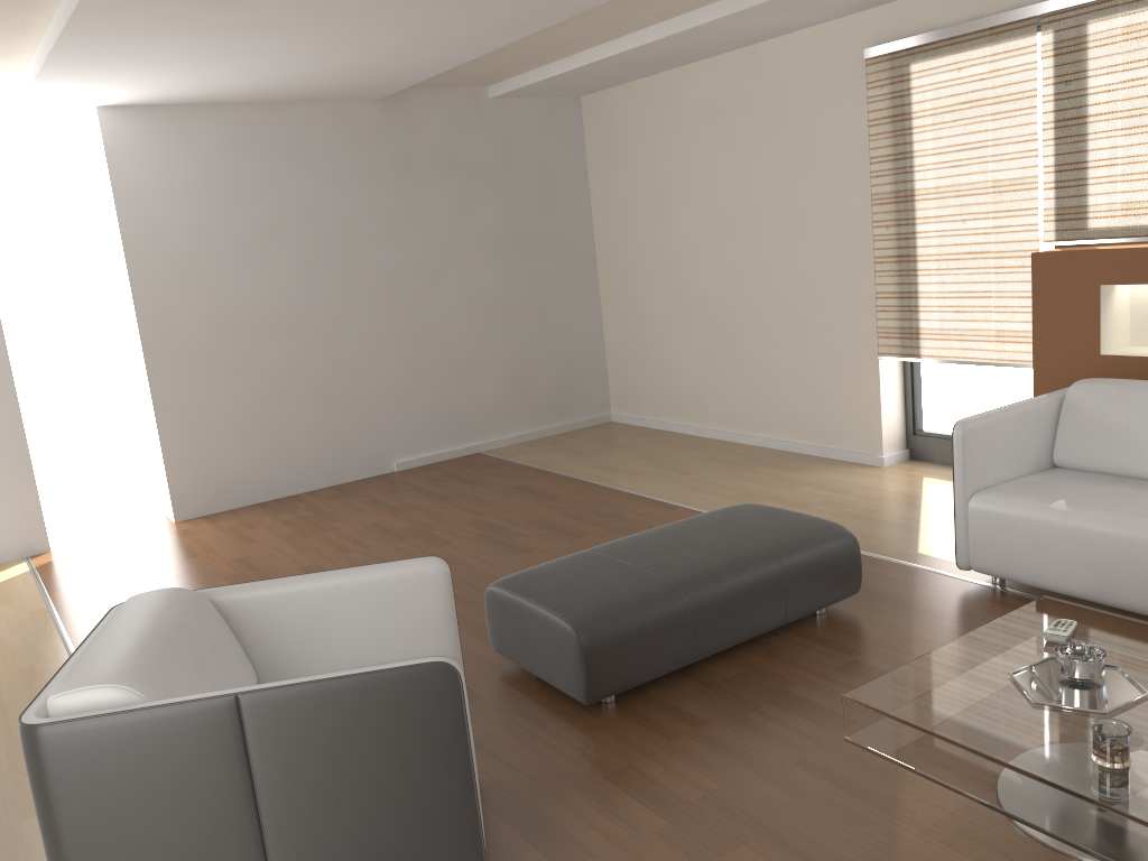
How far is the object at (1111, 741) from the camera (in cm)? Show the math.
Edges: (1111, 718), (1111, 768)
Real span ~ 10.7 cm
Apparent span = 768 - 718 = 50 px
Focal length ~ 990 px
Depth = focal length * real span / apparent span = 990 * 10.7 / 50 = 211.9 cm
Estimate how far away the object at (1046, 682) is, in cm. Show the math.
Edges: (1046, 665), (1046, 700)
Real span ~ 8.8 cm
Apparent span = 700 - 665 = 35 px
Depth = focal length * real span / apparent span = 990 * 8.8 / 35 = 248.9 cm
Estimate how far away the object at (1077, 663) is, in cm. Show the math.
Edges: (1055, 656), (1106, 656)
Real span ~ 12.8 cm
Apparent span = 1106 - 1055 = 51 px
Depth = focal length * real span / apparent span = 990 * 12.8 / 51 = 248.5 cm
